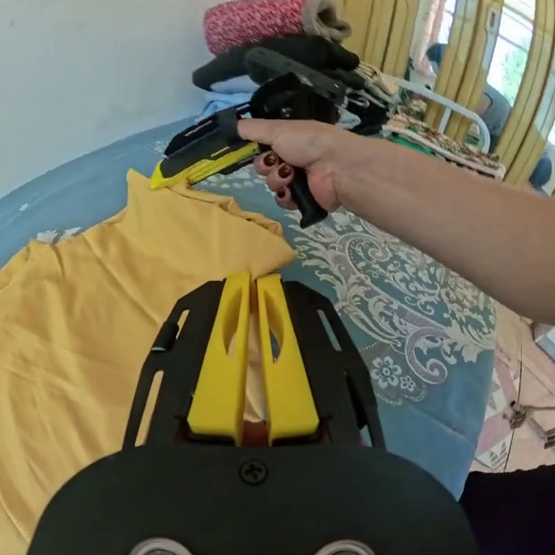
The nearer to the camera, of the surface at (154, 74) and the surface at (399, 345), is the surface at (399, 345).
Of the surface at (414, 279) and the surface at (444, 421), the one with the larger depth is the surface at (414, 279).
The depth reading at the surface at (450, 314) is 0.349 metres.
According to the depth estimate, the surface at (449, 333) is 0.325 metres from the camera.
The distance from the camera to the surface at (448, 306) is 0.359 metres.
